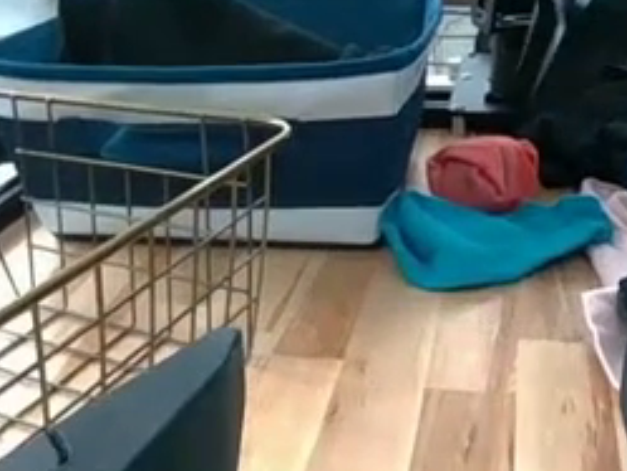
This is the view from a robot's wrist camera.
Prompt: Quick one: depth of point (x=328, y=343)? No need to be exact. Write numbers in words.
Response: Forty-four centimetres

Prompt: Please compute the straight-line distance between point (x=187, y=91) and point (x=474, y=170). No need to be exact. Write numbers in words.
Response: Twenty-one centimetres

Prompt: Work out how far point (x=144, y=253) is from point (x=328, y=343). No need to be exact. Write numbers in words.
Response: Seventeen centimetres

